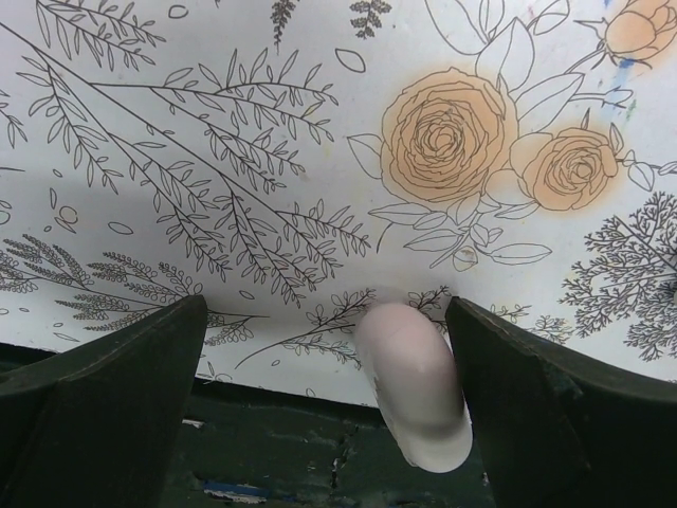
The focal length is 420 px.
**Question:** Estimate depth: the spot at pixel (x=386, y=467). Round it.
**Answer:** It's about 0.20 m away.

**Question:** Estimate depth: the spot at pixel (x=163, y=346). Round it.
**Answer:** It's about 0.12 m away.

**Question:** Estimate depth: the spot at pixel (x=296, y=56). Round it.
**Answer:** It's about 0.11 m away.

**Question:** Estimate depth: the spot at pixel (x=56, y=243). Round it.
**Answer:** It's about 0.14 m away.

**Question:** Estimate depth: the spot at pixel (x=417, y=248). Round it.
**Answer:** It's about 0.14 m away.

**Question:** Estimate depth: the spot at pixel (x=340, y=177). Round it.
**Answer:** It's about 0.13 m away.

